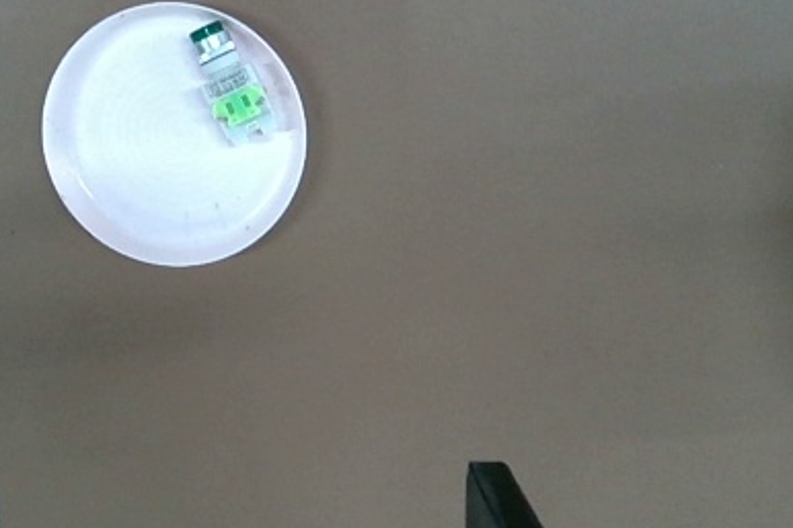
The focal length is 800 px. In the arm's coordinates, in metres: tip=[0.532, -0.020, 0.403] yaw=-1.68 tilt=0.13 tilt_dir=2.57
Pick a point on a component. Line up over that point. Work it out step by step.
Component: pixel (227, 81)
Spot straight below the gripper: (308, 149)
Gap right in the picture ≈ -0.052 m
Gap up in the picture ≈ 0.052 m
Picture right, in the arm's axes = (cos(yaw), sin(yaw)) = (cos(-1.68), sin(-1.68)) = (-0.109, -0.994)
Picture up, in the arm's axes = (-sin(yaw), cos(yaw)) = (0.994, -0.109)
Move = gap right · picture right + gap up · picture up = -0.052 · (-0.109, -0.994) + 0.052 · (0.994, -0.109) = (0.057, 0.046) m
New position = tip + move = (0.532, -0.020) + (0.057, 0.046) = (0.589, 0.026) m
Length of the move = √(0.057² + 0.046²) = 0.073 m
Lined up to begin with (within 0.02 m)? 0.073 ≥ 0.02, so no
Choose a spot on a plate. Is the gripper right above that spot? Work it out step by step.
Plate: pixel (128, 173)
Spot straight below the gripper: (308, 149)
Gap right in the picture ≈ -0.129 m
Gap up in the picture ≈ -0.015 m
Picture right, in the arm's axes = (cos(yaw), sin(yaw)) = (cos(-1.68), sin(-1.68)) = (-0.109, -0.994)
Picture up, in the arm's axes = (-sin(yaw), cos(yaw)) = (0.994, -0.109)
Move = gap right · picture right + gap up · picture up = -0.129 · (-0.109, -0.994) + (-0.015) · (0.994, -0.109) = (-0.001, 0.130) m
New position = tip + move = (0.532, -0.020) + (-0.001, 0.130) = (0.531, 0.110) m
Length of the move = √((-0.001)² + 0.130²) = 0.130 m
Lined up (within 0.02 m)? 0.130 ≥ 0.02, so no
